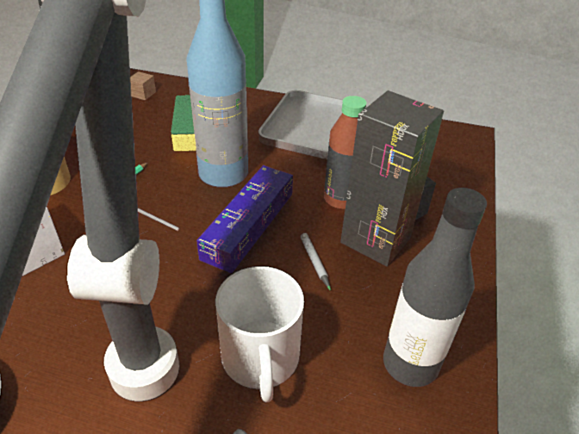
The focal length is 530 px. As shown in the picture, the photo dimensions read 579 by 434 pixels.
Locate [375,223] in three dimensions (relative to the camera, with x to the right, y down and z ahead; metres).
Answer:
(0.104, 0.008, 0.642)

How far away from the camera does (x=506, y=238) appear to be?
80.32 inches

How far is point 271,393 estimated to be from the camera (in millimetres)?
481

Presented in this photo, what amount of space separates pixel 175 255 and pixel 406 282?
1.048 feet

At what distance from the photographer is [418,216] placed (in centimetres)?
73.7

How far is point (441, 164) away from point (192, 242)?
0.411 meters

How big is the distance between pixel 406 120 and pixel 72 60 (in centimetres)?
35.3

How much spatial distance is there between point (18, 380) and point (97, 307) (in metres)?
0.111

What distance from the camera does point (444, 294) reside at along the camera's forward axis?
0.453m

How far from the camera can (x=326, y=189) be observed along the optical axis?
751 millimetres

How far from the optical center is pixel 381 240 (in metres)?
0.652

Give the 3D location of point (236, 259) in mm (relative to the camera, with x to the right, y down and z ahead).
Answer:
(-66, 53, 654)

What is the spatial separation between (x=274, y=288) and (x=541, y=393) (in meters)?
1.333

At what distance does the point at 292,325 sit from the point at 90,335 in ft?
0.800

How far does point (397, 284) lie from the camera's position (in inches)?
25.64

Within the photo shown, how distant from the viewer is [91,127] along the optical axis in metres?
0.377

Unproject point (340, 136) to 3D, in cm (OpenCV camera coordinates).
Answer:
(6.6, -10.4, 67.8)

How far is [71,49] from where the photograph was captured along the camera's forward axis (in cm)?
31.1
